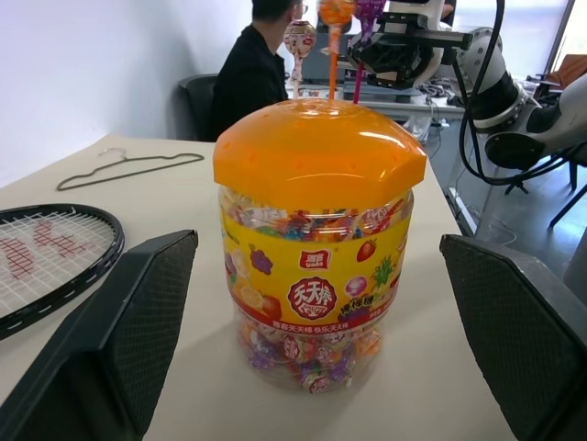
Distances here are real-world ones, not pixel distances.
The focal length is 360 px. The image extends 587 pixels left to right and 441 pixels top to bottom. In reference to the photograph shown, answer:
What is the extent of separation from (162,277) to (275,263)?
0.396ft

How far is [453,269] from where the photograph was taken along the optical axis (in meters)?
0.10

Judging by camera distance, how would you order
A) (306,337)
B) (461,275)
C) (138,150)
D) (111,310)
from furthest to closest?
1. (138,150)
2. (306,337)
3. (461,275)
4. (111,310)

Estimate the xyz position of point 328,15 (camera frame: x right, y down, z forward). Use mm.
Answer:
(28, -163, 284)

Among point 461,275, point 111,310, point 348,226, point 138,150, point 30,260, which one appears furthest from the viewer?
point 138,150

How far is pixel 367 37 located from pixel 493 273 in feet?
1.02

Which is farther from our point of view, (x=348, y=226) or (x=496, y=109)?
(x=496, y=109)

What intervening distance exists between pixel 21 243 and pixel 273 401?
0.35 metres

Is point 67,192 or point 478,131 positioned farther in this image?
point 67,192

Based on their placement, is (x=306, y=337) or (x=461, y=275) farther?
(x=306, y=337)

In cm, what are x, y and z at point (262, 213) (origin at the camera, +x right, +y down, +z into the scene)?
(-1.5, -0.4, 18.7)

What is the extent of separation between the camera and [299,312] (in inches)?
8.16

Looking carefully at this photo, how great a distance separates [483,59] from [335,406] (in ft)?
1.20

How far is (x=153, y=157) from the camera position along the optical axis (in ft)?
2.32

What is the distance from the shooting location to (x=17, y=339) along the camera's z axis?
29.8cm

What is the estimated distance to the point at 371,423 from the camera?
23.7 cm

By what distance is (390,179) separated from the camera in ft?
0.60

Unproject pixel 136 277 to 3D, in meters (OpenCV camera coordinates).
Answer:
(-0.029, 0.011, 0.067)

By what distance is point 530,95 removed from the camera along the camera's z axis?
432mm

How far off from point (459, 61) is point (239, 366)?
37.3 centimetres

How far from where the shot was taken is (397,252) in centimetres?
21.5

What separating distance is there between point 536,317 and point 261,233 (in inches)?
5.47

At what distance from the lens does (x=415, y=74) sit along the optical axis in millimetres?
347
